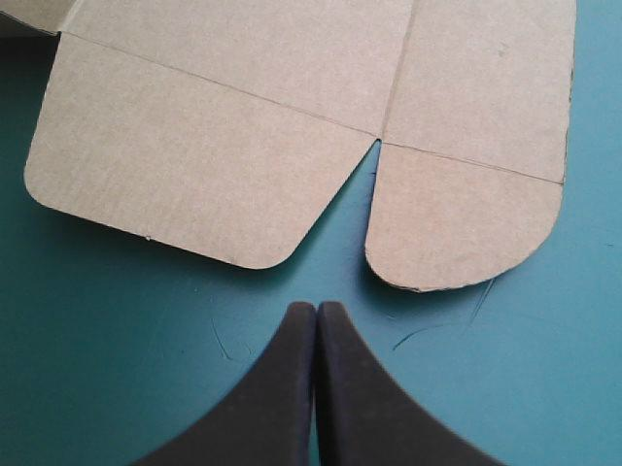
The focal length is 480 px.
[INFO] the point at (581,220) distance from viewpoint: 0.247m
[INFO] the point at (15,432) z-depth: 0.205m
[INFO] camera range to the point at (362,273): 0.235m
